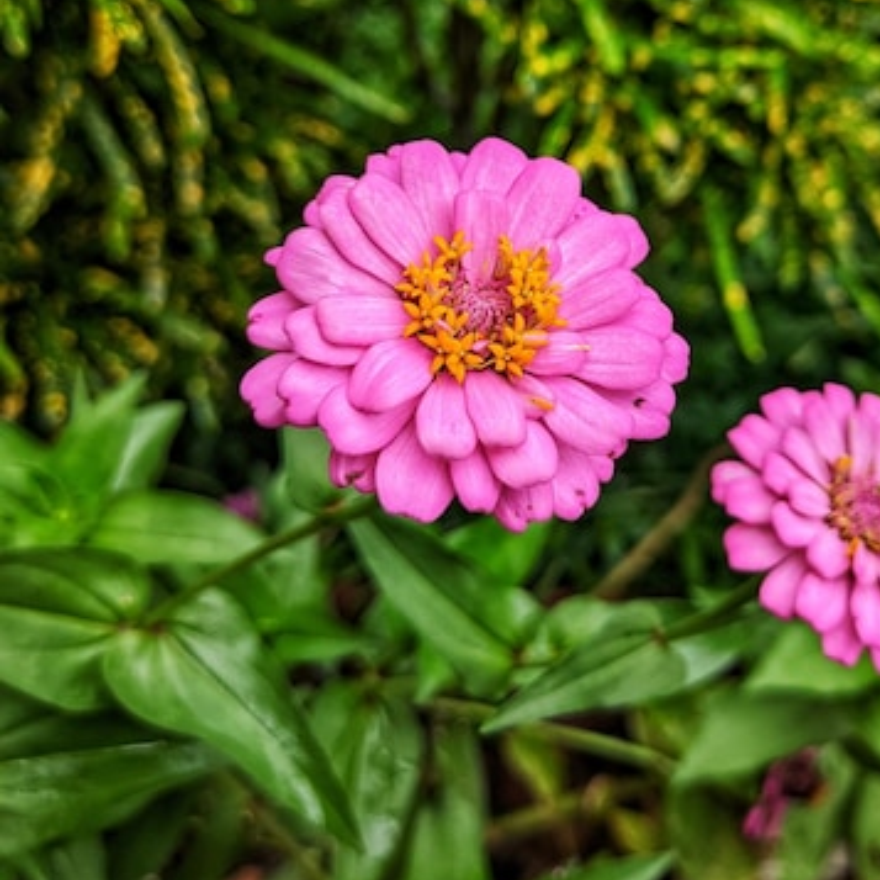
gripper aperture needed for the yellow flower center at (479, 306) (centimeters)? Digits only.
2.3

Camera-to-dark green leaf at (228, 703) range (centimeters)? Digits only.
32.7

